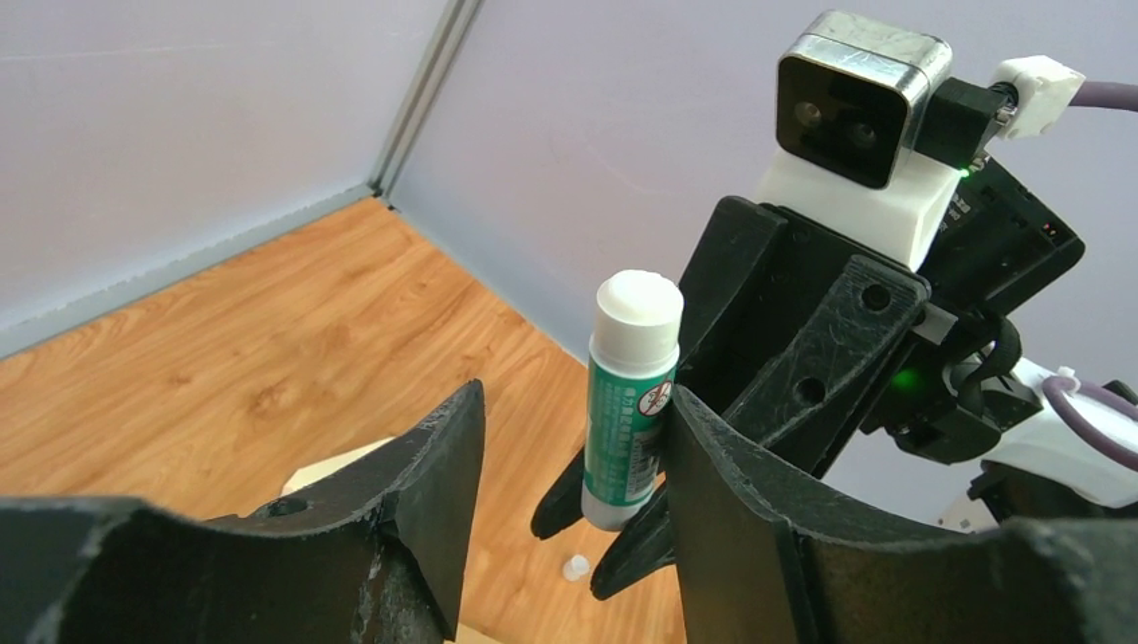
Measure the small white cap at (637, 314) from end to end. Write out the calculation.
Real size ≈ 2.1 cm
Edge pixels: (629, 371), (644, 271)
Size in pixels = sqrt((644 - 629)^2 + (371 - 271)^2) = 101 px
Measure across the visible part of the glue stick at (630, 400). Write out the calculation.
Real size ≈ 1.7 cm
Edge pixels: (587, 397), (665, 404)
Size in pixels = sqrt((665 - 587)^2 + (404 - 397)^2) = 78 px
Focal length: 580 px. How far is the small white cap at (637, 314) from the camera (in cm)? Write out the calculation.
Depth = focal length * real size / size in pixels = 580 * 2.1 / 101 = 12.1 cm
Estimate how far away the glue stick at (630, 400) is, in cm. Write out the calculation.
Depth = focal length * real size / size in pixels = 580 * 1.7 / 78 = 12.6 cm
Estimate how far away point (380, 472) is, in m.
0.088
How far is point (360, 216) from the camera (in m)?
0.797
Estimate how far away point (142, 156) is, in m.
0.480
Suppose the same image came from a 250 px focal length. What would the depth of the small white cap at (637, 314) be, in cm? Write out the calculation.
Depth = focal length * real size / size in pixels = 250 * 2.1 / 101 = 5.2 cm
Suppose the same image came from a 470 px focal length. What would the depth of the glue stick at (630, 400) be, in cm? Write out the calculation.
Depth = focal length * real size / size in pixels = 470 * 1.7 / 78 = 10.2 cm
